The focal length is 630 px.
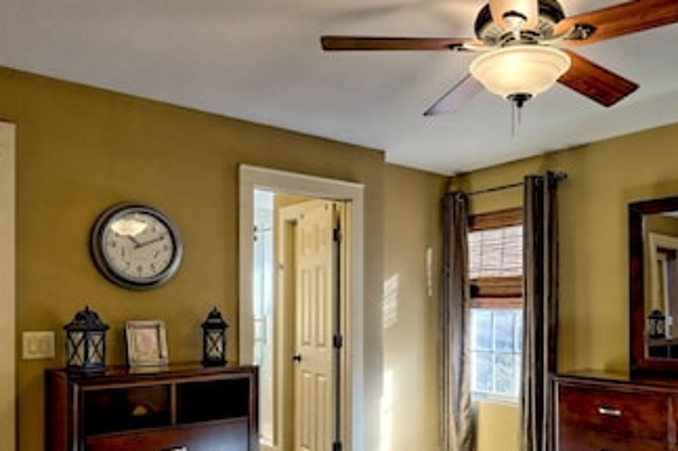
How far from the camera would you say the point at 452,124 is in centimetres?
408

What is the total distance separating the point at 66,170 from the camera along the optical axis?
3536 millimetres

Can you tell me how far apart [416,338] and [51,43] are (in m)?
3.30

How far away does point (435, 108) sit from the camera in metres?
2.75

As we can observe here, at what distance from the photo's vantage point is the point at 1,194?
3.33m

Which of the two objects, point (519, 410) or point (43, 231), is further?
point (519, 410)

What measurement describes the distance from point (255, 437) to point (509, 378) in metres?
2.36

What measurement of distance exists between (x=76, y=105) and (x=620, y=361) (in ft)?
11.9

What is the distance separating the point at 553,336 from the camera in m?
4.34

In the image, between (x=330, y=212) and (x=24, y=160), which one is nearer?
(x=24, y=160)

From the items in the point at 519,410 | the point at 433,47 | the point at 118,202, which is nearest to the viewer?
the point at 433,47

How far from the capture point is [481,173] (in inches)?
207

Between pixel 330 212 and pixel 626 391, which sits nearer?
pixel 626 391

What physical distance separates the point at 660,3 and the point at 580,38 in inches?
11.7

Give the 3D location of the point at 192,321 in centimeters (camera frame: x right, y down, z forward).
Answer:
(-85, 59, 381)

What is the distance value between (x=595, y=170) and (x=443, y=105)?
2157mm

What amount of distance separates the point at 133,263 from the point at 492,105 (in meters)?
2.21

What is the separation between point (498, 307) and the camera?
4927mm

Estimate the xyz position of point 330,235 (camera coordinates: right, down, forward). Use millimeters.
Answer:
(-41, 94, 4654)

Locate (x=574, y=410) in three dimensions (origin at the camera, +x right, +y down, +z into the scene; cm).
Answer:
(146, 115, 364)

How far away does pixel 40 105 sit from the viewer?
3.51 metres

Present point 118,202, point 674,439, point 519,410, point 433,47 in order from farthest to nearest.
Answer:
point 519,410, point 118,202, point 674,439, point 433,47

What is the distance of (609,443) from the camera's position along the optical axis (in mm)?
3411
